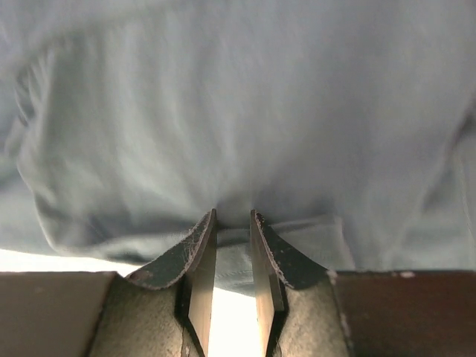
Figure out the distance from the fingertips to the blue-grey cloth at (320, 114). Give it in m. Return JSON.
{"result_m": 0.066}

